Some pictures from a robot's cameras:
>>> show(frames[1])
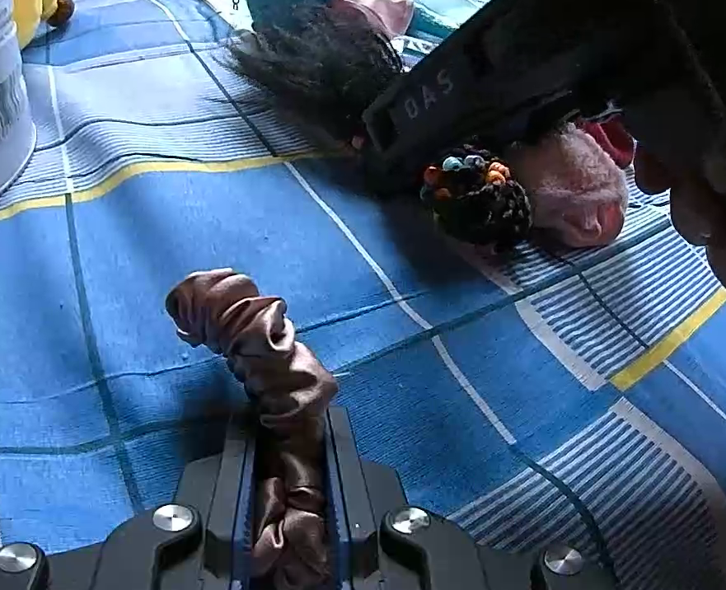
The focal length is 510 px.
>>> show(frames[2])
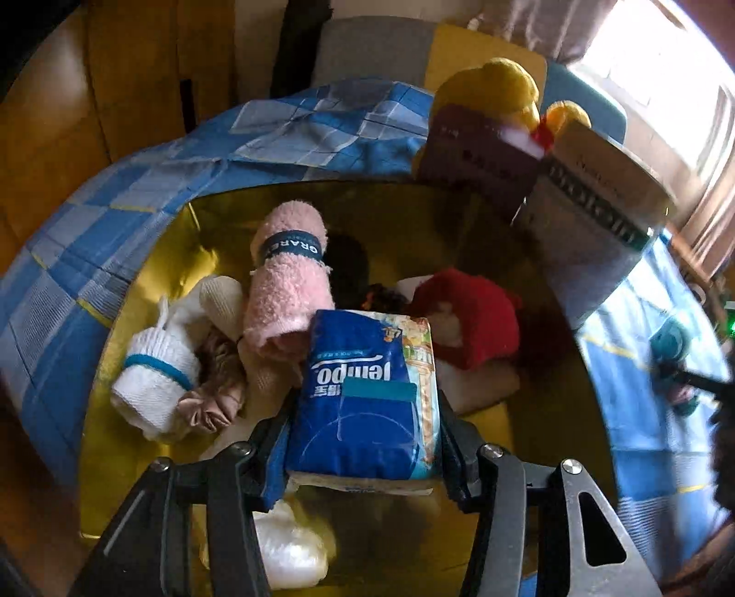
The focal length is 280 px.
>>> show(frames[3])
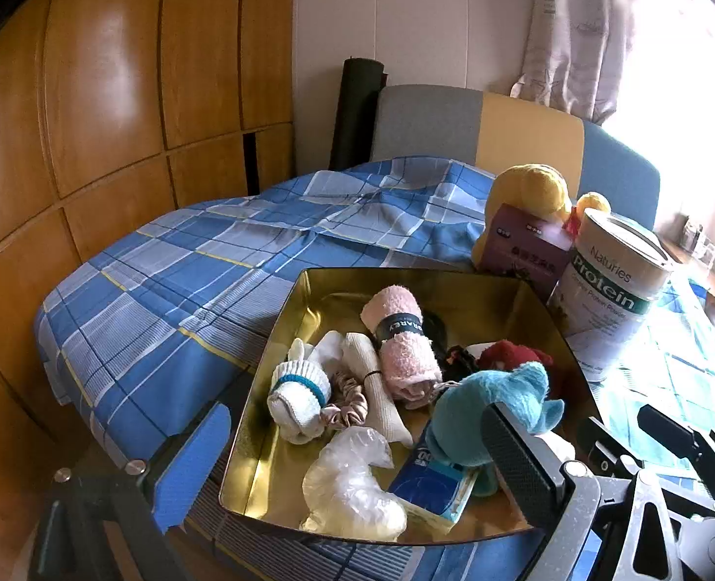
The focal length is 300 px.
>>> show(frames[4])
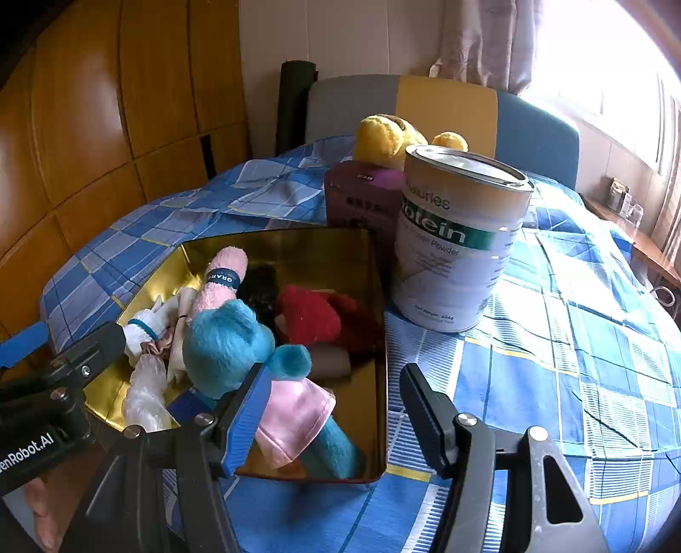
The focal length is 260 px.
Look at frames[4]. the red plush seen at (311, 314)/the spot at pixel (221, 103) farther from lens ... spot at pixel (221, 103)
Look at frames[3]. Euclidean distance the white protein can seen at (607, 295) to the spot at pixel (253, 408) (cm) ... 33.6
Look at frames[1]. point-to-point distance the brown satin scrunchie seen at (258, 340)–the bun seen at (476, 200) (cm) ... 10.9
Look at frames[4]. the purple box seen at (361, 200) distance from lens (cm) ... 28.7
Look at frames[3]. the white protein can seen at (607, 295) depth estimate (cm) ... 22.1
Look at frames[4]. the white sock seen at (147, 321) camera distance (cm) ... 22.4
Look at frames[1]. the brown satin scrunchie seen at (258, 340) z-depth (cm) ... 10.3
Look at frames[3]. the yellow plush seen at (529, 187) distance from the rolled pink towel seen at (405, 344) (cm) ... 24.4
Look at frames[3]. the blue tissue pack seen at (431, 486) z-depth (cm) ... 16.3
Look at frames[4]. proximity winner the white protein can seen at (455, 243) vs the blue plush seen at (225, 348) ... blue plush
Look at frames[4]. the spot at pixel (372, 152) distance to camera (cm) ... 26.4
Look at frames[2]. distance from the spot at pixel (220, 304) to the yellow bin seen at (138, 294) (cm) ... 7.7
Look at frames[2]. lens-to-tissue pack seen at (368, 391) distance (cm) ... 9.5
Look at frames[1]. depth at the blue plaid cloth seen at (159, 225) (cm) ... 16.7
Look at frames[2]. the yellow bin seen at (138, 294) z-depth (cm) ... 14.8
